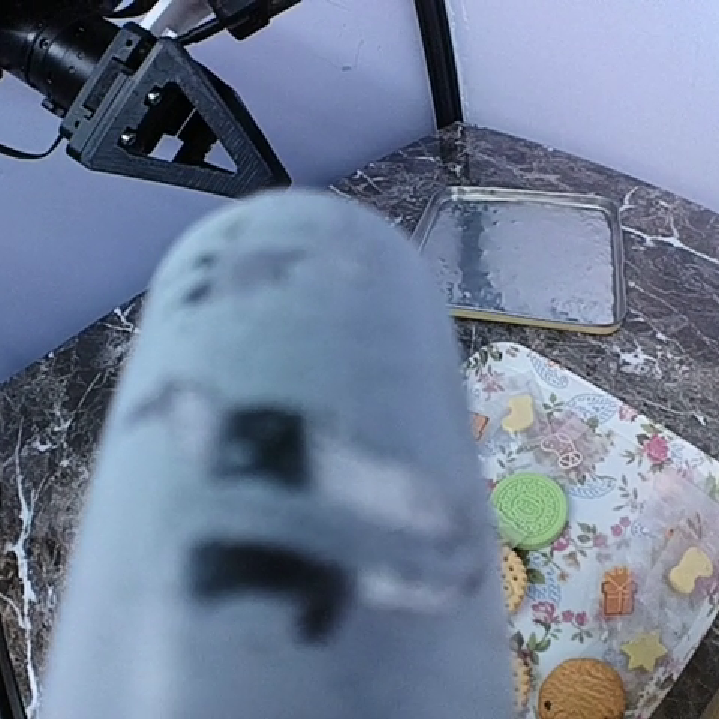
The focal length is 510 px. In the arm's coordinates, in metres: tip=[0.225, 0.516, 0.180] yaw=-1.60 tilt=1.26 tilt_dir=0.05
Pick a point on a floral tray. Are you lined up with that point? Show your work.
Floral tray: pixel (650, 498)
Spot straight below the gripper: (378, 710)
Offset right in the image ≈ 0.166 m
Offset up in the image ≈ 0.082 m
Image right, in the arm's axes = (cos(yaw), sin(yaw)) = (cos(-1.60), sin(-1.60)) = (-0.029, -1.000)
Image up, in the arm's axes = (-sin(yaw), cos(yaw)) = (1.000, -0.029)
Move = offset right * image right + offset up * image up = 0.166 * (-0.029, -1.000) + 0.082 * (1.000, -0.029) = (0.077, -0.168) m
New position = tip + move = (0.225, 0.516) + (0.077, -0.168) = (0.302, 0.348) m
Length of the move = sqrt(0.077^2 + (-0.168)^2) = 0.185 m
Lined up (within 0.02 m)? 0.185 >= 0.02, so no
